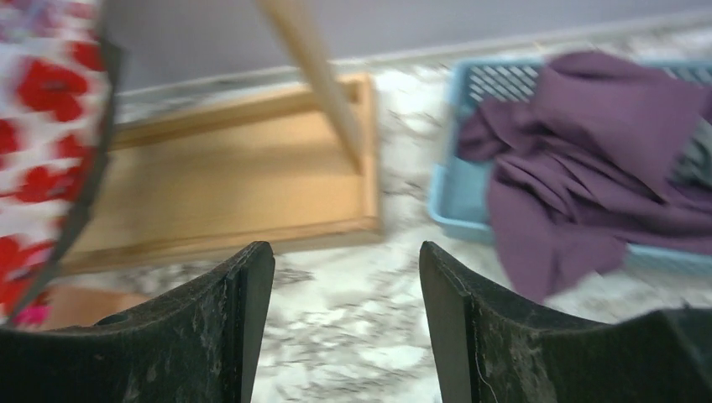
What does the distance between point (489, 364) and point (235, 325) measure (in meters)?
0.069

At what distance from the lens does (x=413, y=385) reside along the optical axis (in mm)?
396

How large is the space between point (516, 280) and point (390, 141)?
26.3 cm

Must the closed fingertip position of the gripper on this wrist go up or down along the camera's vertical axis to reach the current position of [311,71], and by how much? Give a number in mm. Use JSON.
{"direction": "up", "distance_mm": 136}

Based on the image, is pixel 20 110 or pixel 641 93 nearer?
pixel 641 93

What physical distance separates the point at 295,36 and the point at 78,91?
0.781 ft

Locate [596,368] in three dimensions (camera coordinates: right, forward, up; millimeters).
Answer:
(29, 43, -20)

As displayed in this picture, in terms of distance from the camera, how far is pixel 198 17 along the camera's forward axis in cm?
54.4

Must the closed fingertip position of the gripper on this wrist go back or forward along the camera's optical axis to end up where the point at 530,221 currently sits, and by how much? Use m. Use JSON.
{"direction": "forward", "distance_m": 0.176}

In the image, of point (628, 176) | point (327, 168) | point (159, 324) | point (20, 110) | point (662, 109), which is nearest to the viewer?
point (159, 324)

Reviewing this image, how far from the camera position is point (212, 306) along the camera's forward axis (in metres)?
0.089

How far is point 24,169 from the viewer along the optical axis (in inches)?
12.95

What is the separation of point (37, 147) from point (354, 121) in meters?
0.314

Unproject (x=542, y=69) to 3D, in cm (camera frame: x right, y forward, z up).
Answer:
(18.0, 35.2, 13.1)

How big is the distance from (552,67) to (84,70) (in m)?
0.471

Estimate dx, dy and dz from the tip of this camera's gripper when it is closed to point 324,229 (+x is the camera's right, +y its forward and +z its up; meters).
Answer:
(-0.035, 0.285, -0.012)

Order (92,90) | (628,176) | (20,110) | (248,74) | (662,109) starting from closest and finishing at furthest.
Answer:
(662,109) → (628,176) → (20,110) → (92,90) → (248,74)

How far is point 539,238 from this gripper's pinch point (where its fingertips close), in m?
0.241

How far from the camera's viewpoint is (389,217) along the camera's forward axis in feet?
1.565

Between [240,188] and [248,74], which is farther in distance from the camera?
[248,74]

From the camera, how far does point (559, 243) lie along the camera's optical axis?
1.050 ft

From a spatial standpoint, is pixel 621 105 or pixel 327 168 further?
pixel 327 168

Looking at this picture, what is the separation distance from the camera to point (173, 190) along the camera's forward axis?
582mm

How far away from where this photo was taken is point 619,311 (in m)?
0.373

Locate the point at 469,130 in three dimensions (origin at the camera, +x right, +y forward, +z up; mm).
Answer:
(140, 458, 92)

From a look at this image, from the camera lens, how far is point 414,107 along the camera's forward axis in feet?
1.747

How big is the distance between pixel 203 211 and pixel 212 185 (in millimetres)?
42
